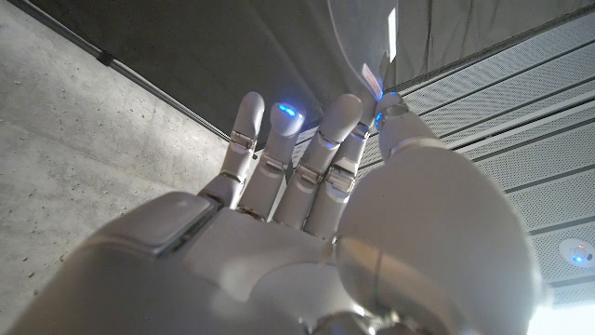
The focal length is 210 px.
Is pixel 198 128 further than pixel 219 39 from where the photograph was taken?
Yes

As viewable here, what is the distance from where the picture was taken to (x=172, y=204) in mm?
69

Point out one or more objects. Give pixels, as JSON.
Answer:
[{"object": "thin film", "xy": [365, 37]}]

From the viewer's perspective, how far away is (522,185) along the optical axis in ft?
3.38

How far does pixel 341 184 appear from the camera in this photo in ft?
0.38

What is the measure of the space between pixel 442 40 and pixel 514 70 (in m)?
1.04

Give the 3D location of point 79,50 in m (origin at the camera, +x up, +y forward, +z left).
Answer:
(0.305, 0.549, 0.589)

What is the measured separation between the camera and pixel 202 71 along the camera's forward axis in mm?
582

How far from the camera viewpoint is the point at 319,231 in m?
0.11

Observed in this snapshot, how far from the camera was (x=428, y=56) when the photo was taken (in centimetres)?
63.1

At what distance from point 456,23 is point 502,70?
3.373 feet

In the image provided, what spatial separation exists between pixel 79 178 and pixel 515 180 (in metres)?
1.69

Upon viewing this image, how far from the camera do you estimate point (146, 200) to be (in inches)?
23.37

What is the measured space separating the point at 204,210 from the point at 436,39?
757 mm

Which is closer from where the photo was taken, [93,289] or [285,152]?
[93,289]

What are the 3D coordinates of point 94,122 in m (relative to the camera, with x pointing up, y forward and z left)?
(0.125, 0.531, 0.532)

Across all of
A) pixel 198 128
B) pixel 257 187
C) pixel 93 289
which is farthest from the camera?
pixel 198 128

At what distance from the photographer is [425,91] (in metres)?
1.41
